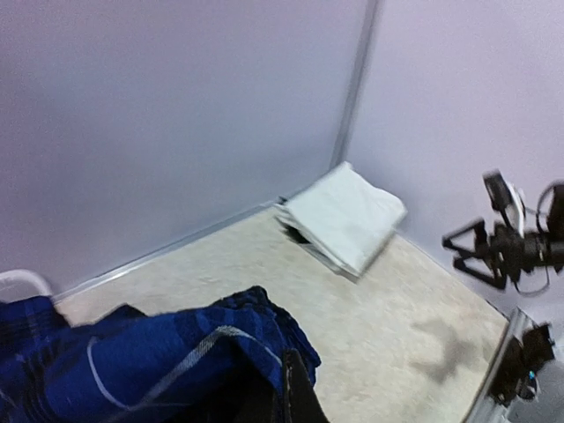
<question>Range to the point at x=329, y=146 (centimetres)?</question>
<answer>roughly 92.3 cm</answer>
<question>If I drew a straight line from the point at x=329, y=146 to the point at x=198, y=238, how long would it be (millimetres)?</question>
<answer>roughly 490 mm</answer>
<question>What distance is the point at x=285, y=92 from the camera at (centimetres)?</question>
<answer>roughly 67.1 cm</answer>
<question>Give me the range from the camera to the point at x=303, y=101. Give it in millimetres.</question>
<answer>roughly 730 mm</answer>
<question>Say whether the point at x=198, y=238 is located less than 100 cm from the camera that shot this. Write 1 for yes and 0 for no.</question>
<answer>1</answer>
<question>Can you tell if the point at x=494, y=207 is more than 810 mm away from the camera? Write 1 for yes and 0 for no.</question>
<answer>0</answer>
